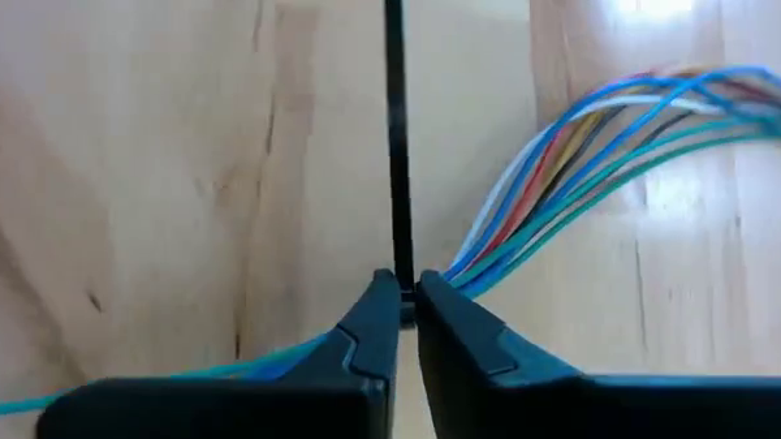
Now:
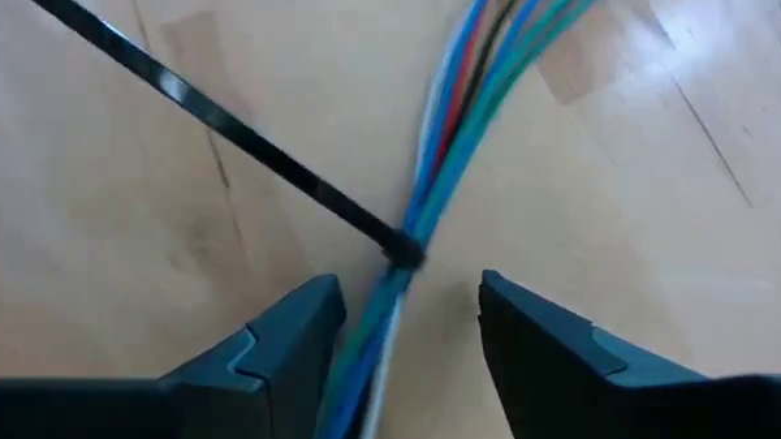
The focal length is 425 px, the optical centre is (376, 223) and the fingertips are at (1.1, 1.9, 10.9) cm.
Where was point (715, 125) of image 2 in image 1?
[649, 282]
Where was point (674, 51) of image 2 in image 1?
[646, 214]
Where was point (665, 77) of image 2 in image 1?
[630, 230]
